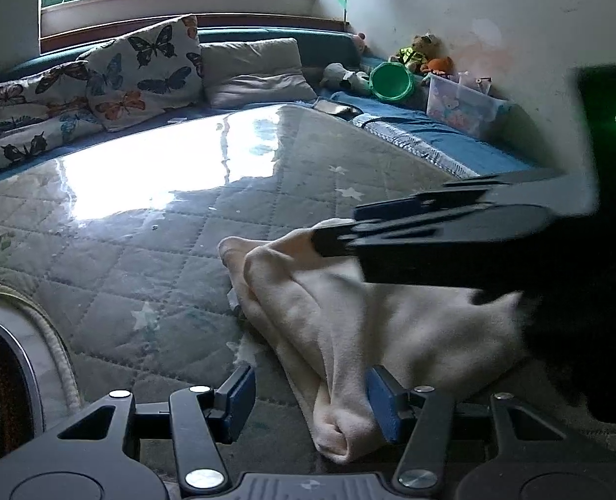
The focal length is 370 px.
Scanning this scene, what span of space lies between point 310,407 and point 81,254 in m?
0.21

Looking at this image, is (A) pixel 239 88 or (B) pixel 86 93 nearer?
(B) pixel 86 93

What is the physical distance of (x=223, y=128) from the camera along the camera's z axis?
1.573ft

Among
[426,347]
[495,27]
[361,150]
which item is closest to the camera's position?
[426,347]

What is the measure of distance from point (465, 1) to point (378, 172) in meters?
2.06

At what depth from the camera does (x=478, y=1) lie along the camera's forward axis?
159.1 cm

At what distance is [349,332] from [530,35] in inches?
82.55

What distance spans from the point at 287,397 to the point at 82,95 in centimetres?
168.3

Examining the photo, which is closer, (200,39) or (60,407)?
(60,407)

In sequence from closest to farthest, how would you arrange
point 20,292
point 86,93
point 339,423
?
point 339,423
point 20,292
point 86,93

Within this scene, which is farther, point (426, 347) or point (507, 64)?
point (507, 64)

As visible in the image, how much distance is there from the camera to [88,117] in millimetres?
1317

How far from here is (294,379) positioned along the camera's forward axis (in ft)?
0.62

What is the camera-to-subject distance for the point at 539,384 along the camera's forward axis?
0.20 metres

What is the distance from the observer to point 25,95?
1128 mm

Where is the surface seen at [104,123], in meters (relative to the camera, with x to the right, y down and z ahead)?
(-0.875, -0.570, 1.354)

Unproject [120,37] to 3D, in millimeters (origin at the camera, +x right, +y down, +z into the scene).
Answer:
(-864, -1018, 1339)

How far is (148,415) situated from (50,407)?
12.7cm

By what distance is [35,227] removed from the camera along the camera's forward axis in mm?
273

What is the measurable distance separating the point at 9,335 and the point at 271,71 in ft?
6.38

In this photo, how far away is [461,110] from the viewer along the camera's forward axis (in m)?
1.70

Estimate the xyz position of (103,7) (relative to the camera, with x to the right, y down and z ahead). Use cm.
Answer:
(-129.4, -159.9, 169.2)

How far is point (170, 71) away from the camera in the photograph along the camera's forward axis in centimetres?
152.6
